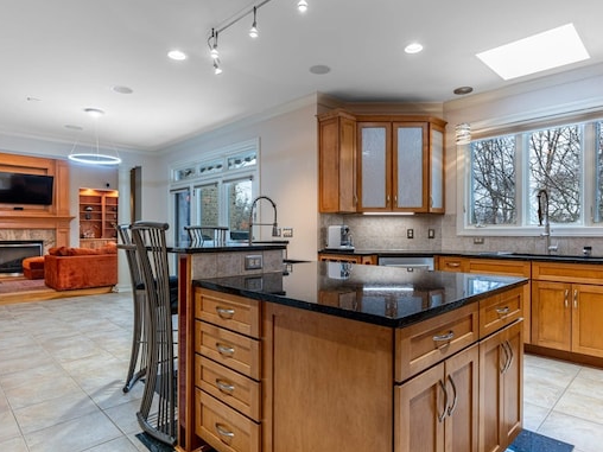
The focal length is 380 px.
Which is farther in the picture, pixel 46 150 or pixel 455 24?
pixel 46 150

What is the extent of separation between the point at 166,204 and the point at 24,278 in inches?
178

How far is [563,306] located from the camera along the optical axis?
10.7 ft

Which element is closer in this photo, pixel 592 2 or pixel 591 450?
pixel 591 450

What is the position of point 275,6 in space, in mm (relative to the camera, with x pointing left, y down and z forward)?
(180, -1567, 2771)

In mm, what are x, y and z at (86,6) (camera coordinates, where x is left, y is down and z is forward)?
(1539, -1569, 2801)

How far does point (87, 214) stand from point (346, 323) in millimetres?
11167

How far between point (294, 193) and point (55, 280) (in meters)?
5.13

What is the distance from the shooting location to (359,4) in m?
2.72

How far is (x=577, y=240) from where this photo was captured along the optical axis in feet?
12.2

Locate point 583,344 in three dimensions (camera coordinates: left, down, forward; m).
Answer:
(-2.36, 0.99, 3.14)

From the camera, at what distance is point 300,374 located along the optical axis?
143cm

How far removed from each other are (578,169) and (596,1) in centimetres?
171

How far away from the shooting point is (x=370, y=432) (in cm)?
120

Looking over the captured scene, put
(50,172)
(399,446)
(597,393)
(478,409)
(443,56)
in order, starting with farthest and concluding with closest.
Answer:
(50,172) > (443,56) > (597,393) > (478,409) > (399,446)

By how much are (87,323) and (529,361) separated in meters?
4.94

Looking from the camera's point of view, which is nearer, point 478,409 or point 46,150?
point 478,409

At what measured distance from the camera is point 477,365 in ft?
4.99

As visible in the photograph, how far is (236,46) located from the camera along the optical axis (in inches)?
134

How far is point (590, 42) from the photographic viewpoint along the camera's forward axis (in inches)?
125

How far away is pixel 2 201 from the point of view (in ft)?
29.7

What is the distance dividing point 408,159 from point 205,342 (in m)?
3.41

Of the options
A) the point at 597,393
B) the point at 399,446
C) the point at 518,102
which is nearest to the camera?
the point at 399,446
